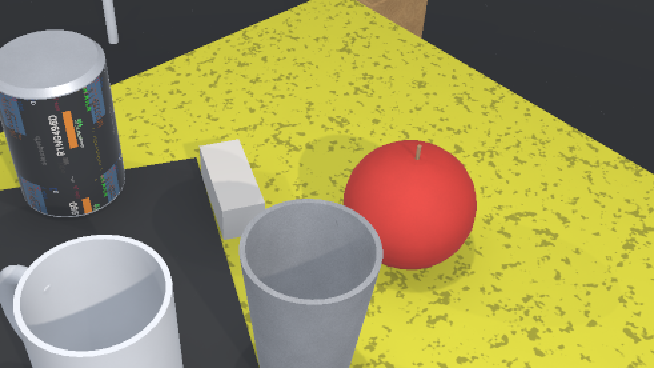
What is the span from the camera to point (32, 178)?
1.695ft

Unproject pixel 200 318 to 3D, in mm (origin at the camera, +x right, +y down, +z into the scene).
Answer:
(-79, 83, 486)

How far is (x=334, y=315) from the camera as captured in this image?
374 millimetres

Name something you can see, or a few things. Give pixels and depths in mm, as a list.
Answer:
- block [231,187]: 536 mm
- can [59,122]: 484 mm
- cup [309,268]: 440 mm

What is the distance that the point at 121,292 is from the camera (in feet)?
1.34

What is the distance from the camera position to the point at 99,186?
53.3 cm

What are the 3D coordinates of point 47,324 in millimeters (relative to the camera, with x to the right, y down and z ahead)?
(-142, 71, 390)

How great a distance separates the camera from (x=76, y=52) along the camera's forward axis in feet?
1.64

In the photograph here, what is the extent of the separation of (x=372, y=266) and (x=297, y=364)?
0.213 ft

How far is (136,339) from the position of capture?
340 millimetres

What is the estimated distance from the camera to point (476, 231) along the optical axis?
1.829ft

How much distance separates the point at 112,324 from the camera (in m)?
0.43
